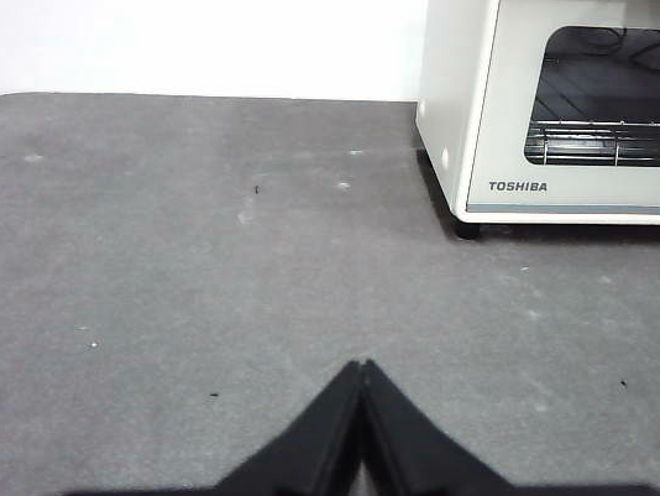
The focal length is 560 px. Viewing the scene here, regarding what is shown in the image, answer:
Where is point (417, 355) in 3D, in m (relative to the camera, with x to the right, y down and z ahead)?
(0.049, 0.061, 0.312)

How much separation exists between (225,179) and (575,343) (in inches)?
12.58

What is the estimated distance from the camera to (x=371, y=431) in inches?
4.02

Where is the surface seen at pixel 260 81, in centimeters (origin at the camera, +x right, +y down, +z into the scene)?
(-8.5, -20.4, 70.2)

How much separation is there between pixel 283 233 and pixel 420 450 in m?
0.35

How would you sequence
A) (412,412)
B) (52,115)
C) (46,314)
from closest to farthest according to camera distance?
(412,412) < (46,314) < (52,115)

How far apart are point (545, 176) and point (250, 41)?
42.8 centimetres

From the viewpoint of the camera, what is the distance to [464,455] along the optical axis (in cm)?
8.6

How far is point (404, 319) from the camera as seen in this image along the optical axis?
340 millimetres

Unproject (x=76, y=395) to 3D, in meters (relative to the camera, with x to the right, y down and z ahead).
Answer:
(-0.125, 0.073, 0.285)

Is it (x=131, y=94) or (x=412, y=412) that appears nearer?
(x=412, y=412)

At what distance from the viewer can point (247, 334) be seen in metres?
0.33

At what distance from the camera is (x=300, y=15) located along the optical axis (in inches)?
26.11

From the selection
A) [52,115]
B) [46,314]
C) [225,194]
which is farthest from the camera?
[52,115]

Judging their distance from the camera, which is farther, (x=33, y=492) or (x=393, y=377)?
(x=393, y=377)

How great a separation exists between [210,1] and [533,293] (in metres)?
0.50

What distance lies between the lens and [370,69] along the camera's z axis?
0.70 metres

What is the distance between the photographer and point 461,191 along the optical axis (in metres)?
0.39

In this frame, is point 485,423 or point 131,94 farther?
point 131,94

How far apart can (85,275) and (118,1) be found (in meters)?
0.41

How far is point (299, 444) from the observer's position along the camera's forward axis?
90 mm

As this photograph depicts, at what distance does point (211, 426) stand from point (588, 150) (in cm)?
29.5

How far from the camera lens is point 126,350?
12.32 inches
